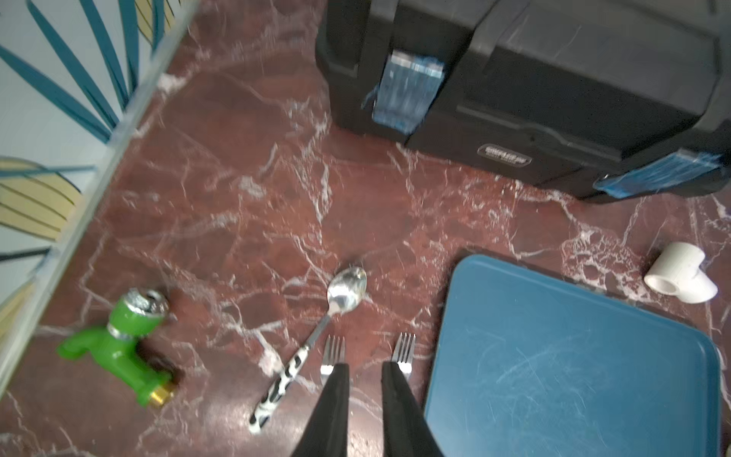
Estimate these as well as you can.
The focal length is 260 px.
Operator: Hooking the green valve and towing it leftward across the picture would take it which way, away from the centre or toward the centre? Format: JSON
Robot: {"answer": "away from the centre"}
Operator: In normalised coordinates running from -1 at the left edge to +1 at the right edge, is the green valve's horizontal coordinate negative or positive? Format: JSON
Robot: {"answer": "negative"}
